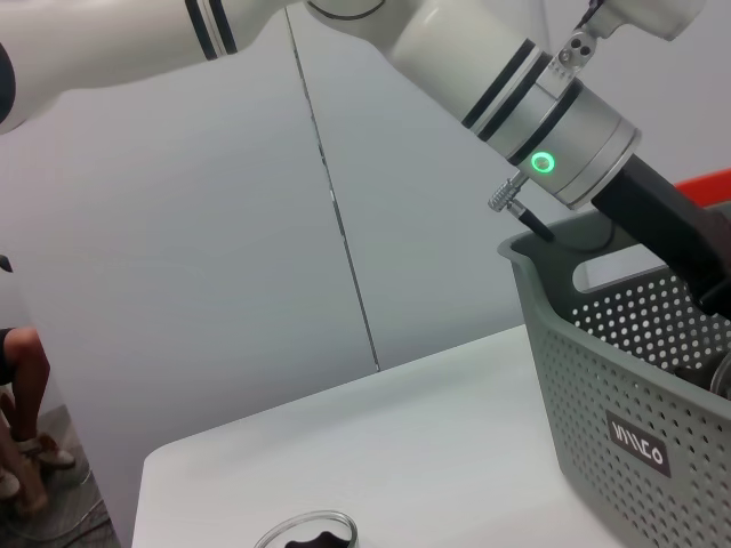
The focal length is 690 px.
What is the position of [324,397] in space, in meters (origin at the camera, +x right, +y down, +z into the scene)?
(-0.057, 0.143, 0.813)

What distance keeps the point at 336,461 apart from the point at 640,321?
30.5 cm

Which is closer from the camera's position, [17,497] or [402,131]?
[402,131]

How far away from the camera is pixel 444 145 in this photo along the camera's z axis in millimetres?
873

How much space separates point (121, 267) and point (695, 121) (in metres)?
0.69

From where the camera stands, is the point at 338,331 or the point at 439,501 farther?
the point at 338,331

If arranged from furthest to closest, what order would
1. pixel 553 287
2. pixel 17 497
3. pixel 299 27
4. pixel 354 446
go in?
pixel 17 497, pixel 299 27, pixel 354 446, pixel 553 287

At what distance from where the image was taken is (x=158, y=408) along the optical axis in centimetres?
91.7

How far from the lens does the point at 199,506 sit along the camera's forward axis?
65.1 centimetres

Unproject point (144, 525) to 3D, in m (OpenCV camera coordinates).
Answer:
(-0.211, 0.230, 0.643)

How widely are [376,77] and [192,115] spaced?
0.23 m

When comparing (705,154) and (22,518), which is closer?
(705,154)

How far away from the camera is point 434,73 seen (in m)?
0.38

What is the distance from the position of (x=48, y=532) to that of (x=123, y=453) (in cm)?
155.3

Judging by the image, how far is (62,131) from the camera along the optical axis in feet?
2.68

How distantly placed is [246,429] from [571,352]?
1.485ft

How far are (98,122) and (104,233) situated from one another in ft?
0.43

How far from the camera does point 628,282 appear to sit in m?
0.57

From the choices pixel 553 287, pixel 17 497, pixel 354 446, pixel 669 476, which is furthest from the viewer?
pixel 17 497

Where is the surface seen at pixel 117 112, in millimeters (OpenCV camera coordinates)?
(-301, -193, 819)

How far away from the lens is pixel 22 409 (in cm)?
221.8

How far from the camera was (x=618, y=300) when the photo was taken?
1.883 feet

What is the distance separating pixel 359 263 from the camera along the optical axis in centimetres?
89.9
